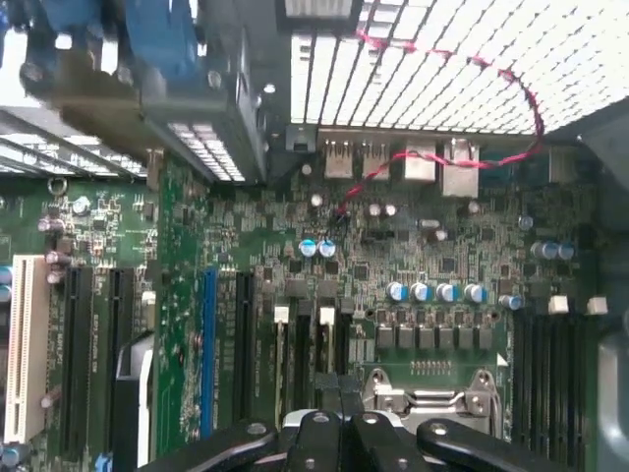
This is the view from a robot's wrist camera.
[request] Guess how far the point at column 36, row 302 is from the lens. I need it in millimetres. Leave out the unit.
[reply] 181
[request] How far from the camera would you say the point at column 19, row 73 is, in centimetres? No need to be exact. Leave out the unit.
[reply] 9
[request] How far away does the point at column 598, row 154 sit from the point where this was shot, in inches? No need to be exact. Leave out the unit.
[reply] 6
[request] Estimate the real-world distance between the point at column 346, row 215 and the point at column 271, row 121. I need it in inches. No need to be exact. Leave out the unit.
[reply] 2
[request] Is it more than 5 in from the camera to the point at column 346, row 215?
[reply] yes
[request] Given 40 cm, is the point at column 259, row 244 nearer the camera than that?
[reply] yes
